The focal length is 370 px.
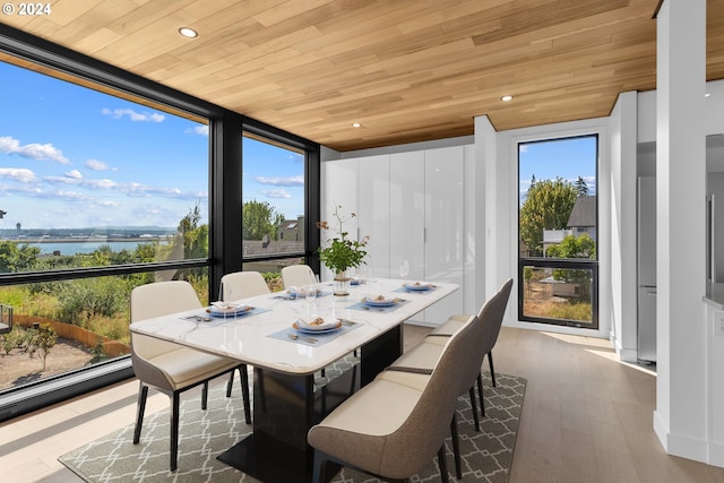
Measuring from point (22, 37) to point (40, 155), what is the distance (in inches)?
30.3

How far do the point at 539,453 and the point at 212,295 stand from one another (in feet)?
10.3

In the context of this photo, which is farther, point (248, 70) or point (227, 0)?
point (248, 70)

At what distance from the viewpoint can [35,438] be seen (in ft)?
7.20

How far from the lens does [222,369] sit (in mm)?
2188

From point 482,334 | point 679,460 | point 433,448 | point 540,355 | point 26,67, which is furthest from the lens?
point 540,355

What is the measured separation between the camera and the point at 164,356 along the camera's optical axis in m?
2.22

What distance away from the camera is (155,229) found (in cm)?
341

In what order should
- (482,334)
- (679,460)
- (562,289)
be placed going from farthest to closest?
(562,289) → (679,460) → (482,334)

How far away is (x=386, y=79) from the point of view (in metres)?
3.08

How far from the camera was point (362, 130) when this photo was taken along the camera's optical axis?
4664 mm

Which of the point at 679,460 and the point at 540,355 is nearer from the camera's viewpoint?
the point at 679,460

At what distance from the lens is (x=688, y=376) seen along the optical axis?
201 centimetres

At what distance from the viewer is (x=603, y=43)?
2469 mm

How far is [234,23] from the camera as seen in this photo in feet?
7.41

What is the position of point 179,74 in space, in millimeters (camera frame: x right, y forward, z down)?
(-1458, 2965, -1336)

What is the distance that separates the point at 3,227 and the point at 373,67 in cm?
284

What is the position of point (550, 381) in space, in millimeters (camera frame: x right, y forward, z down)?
(1533, 3023, 1142)

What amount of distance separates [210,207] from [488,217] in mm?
2998

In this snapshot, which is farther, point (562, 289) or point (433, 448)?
point (562, 289)

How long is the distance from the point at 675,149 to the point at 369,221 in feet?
11.1

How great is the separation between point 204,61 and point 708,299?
3470mm

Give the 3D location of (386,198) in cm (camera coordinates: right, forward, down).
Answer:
(32, 486, -56)
